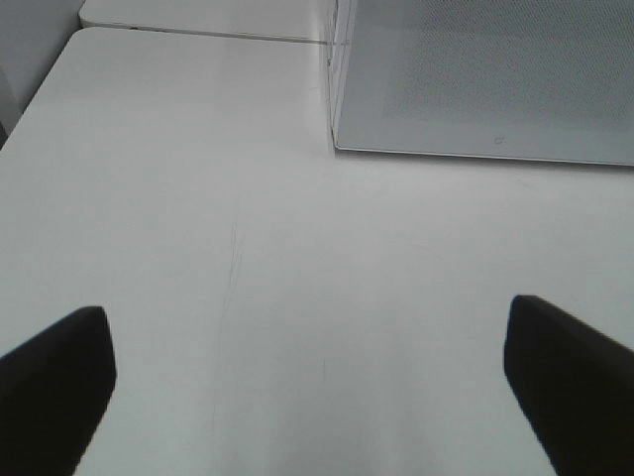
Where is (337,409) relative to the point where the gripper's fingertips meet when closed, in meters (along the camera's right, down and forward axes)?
(0.016, 0.103, 0.224)

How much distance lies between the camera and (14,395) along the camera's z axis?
0.083 metres

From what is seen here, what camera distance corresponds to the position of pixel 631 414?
80 mm

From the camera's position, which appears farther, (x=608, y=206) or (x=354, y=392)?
(x=608, y=206)

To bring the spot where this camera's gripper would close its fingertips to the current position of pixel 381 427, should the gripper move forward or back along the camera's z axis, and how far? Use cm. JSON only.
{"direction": "forward", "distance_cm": 21.8}

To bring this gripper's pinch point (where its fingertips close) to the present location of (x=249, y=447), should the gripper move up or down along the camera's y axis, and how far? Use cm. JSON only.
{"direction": "down", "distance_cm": 12.0}

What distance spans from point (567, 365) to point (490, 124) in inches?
16.75

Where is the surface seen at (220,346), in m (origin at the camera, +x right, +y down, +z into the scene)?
(-0.072, 0.099, 0.371)

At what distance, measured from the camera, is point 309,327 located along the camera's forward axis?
1.270 ft

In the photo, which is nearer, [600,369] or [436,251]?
[600,369]

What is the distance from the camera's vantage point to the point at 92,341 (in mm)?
110

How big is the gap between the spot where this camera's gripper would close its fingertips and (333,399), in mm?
250

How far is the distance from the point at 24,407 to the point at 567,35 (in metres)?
0.462

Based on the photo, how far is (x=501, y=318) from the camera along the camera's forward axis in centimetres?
40.2

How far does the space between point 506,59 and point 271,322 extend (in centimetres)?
30.3

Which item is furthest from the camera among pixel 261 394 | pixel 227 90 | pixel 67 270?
pixel 227 90

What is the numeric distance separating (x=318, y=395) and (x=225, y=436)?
6.9 centimetres

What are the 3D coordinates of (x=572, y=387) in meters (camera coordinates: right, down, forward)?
(0.050, 0.033, 0.096)

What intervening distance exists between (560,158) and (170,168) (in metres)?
0.405

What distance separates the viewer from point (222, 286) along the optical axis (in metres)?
0.408

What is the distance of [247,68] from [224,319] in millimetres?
366

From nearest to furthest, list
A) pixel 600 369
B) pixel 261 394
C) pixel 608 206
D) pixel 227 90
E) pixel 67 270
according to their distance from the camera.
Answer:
pixel 600 369, pixel 261 394, pixel 67 270, pixel 608 206, pixel 227 90

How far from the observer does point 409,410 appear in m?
0.348

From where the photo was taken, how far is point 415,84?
1.486 feet

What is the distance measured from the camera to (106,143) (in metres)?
0.521

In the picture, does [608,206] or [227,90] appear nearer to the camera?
[608,206]

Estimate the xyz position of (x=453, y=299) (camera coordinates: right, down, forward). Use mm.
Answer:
(116, 70, 412)
